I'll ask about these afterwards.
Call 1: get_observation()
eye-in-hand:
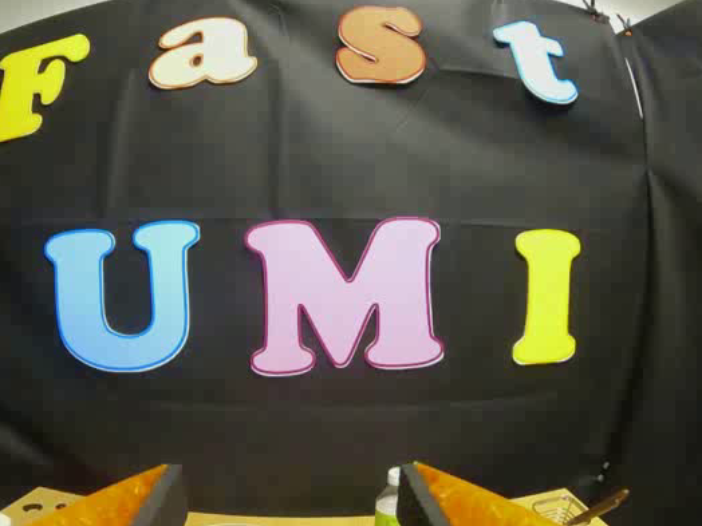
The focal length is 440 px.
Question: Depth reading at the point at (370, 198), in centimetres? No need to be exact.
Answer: about 81 cm

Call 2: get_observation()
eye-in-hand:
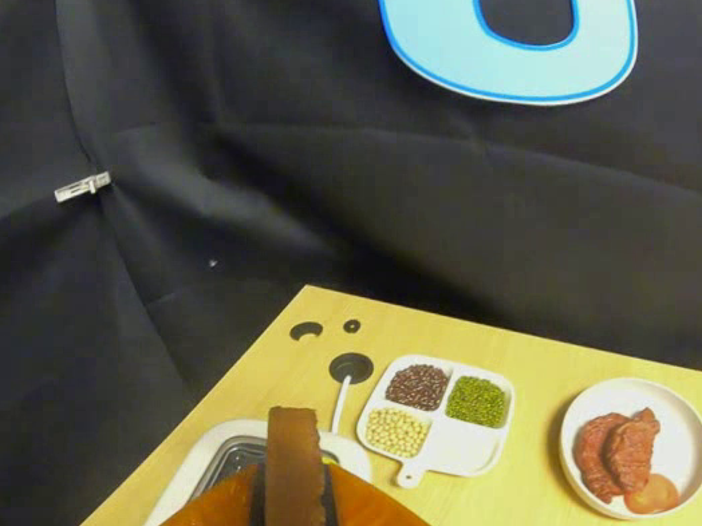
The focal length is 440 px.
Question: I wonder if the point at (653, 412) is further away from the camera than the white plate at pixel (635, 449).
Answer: yes

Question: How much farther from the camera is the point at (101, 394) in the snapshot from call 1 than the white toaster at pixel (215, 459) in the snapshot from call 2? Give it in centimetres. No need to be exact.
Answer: 48 cm

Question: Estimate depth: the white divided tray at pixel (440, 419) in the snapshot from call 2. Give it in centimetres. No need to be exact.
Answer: about 42 cm

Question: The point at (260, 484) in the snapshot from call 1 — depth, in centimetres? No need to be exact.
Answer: about 73 cm

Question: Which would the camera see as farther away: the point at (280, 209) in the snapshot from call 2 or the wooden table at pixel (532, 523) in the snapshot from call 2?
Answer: the point at (280, 209) in the snapshot from call 2

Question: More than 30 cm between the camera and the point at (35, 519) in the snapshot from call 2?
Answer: yes

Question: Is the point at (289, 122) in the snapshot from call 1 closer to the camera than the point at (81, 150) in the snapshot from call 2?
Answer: no

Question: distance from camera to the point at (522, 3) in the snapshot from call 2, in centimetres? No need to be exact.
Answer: about 37 cm

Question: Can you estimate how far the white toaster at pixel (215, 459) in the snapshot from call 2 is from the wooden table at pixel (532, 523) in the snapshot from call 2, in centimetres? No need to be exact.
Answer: about 30 cm

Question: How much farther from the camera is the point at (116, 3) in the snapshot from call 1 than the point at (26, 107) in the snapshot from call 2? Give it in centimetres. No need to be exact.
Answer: 33 cm

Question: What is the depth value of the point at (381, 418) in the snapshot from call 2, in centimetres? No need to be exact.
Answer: about 43 cm

